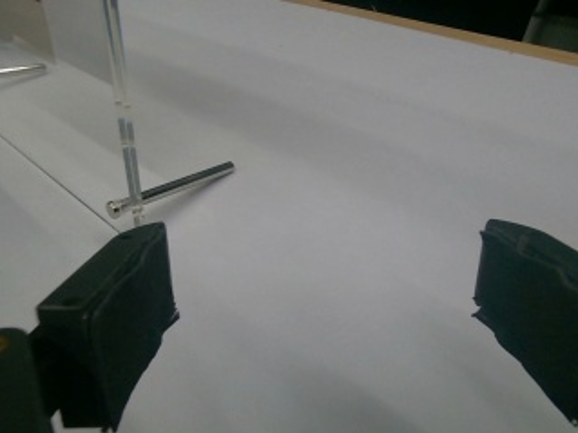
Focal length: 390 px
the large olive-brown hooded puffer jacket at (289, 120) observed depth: not in the image
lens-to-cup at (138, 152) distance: not in view
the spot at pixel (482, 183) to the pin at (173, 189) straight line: 0.163 m
